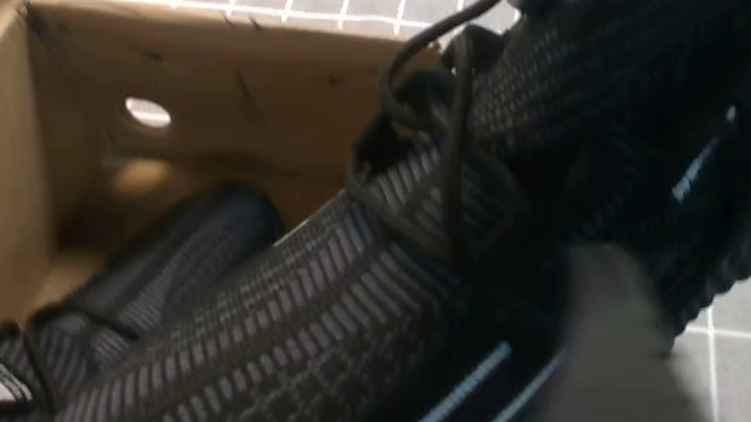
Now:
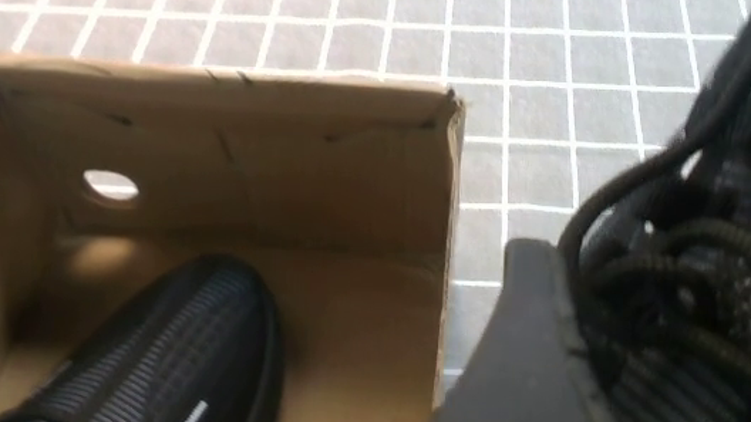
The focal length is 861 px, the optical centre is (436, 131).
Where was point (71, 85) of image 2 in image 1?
[108, 25]
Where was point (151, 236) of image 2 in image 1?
[182, 160]
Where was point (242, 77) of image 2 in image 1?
[253, 23]
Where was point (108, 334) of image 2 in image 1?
[138, 243]
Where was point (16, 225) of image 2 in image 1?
[63, 145]
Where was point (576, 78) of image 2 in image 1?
hidden
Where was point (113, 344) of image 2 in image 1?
[140, 252]
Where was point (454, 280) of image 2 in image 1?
hidden
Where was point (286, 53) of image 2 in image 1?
out of view
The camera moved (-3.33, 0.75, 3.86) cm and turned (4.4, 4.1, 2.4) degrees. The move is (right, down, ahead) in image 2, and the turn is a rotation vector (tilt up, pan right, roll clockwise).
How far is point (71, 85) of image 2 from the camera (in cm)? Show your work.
Same point in image 1: (108, 25)
Lens distortion: small
Corrected for the turn = (108, 25) rotated by (-4.4, -4.1, -2.4) degrees = (35, 105)
Parallax in x = 35 - 71 = -36 px
Pixels from centre = 35 - 436 = -401 px
Depth = (focal length · move right - pixels from centre · move ahead) / parallax = (861 · (-3.33) - (-401) · 3.86) / (-36) = (-2867.13 - (-1547.86)) / (-36) = -1319.27 / (-36) = 36.6 cm
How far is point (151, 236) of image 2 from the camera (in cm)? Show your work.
Same point in image 1: (182, 160)
Lens distortion: small
Corrected for the turn = (182, 160) rotated by (-4.4, -4.1, -2.4) degrees = (115, 240)
Parallax in x = 115 - 151 = -36 px
Pixels from centre = 115 - 436 = -321 px
Depth = (focal length · move right - pixels from centre · move ahead) / parallax = (861 · (-3.33) - (-321) · 3.86) / (-36) = (-2867.13 - (-1239.06)) / (-36) = -1628.07 / (-36) = 45.2 cm
